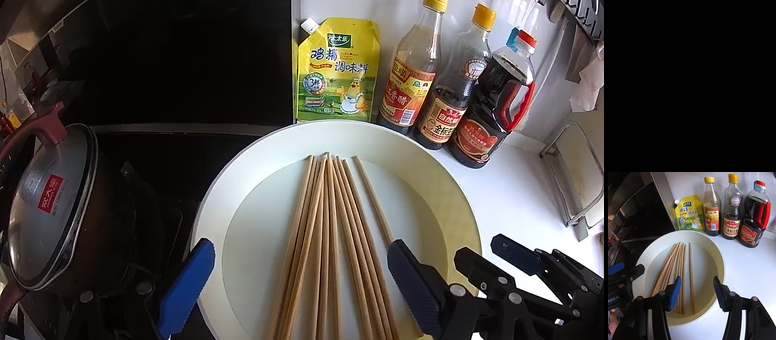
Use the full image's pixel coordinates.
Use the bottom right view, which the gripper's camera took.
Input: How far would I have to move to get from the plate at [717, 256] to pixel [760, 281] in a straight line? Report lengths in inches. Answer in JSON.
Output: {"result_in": 7.0}
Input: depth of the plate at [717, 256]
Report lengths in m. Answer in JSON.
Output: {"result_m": 0.207}
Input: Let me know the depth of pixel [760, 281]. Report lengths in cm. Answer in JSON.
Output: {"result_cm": 17.9}
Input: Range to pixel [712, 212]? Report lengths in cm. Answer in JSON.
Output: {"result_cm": 23.2}
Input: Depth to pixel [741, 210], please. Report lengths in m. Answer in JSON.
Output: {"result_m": 0.205}
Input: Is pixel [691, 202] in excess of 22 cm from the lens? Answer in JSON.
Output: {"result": true}
